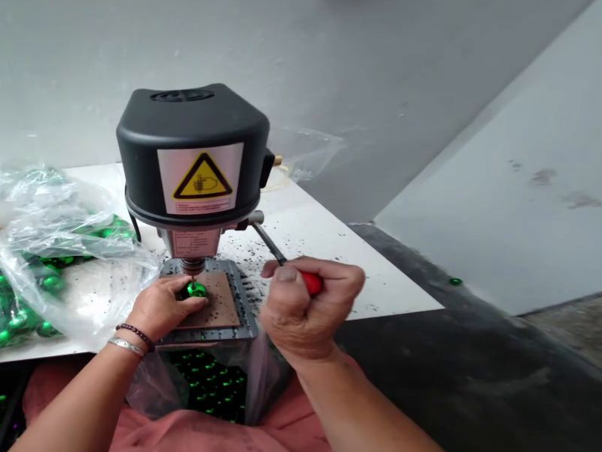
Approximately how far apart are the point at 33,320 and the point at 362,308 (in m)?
0.493

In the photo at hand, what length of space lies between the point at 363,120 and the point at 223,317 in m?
1.049

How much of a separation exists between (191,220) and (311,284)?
0.111 m

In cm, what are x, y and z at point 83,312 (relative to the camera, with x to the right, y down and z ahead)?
(-31.0, 18.1, 25.5)

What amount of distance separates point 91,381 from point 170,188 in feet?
0.808

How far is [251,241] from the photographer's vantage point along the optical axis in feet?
1.658

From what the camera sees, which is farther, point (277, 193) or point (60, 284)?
point (277, 193)

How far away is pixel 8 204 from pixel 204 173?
1.287 feet

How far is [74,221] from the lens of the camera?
241mm

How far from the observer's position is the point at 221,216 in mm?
135

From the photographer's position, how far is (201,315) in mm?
297

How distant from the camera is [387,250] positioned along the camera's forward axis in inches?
66.89

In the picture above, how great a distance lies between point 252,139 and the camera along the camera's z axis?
0.128 m

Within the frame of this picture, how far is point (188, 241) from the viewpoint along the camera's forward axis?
0.583 feet

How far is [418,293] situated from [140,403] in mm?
505

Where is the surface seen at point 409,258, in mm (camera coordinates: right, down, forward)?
(513, 234, 1680)

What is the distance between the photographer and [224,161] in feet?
0.362

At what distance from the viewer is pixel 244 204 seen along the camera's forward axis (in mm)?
146

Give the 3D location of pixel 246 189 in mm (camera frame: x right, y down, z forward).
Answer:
(-28, -29, 144)
